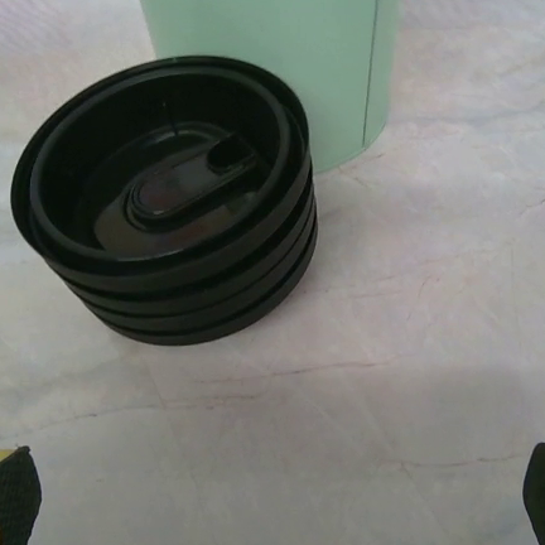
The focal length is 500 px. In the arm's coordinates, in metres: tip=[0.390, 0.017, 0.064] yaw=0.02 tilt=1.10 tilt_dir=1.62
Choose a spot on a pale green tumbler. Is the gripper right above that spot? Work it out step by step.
Pale green tumbler: pixel (268, 58)
Where the gripper would land: (293, 531)
Offset right in the picture ≈ -0.003 m
Offset up in the picture ≈ 0.143 m
Picture right, in the arm's axes = (cos(yaw), sin(yaw)) = (cos(0.02), sin(0.02)) = (1.000, 0.020)
Picture up, in the arm's axes = (-sin(yaw), cos(yaw)) = (-0.020, 1.000)
Move = offset right · picture right + offset up · picture up = -0.003 · (1.000, 0.020) + 0.143 · (-0.020, 1.000) = (-0.006, 0.143) m
New position = tip + move = (0.390, 0.017) + (-0.006, 0.143) = (0.384, 0.160) m
Length of the move = √((-0.006)² + 0.143²) = 0.143 m
Lined up (within 0.02 m)? 0.143 ≥ 0.02, so no
